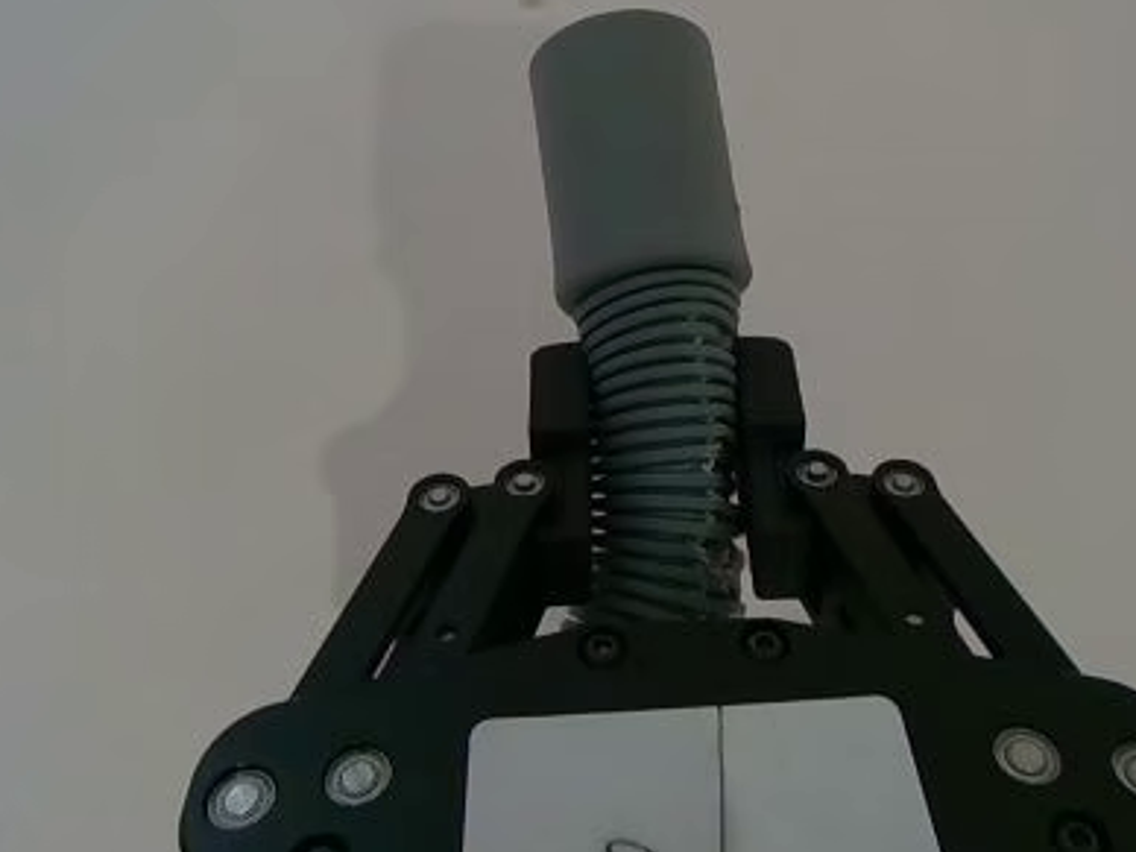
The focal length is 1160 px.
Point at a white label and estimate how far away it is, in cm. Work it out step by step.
Pixel: (715, 824)
Endpoints: (466, 830), (932, 830)
Size in the image = 932 - 466 = 466 px
Physical size ≈ 4.0 cm
Distance = focal length · physical size / size in the image = 1160 · 4.0 / 466 = 10.0 cm
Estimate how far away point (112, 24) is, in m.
0.241
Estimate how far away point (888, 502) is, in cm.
14.6
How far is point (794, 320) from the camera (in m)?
0.243
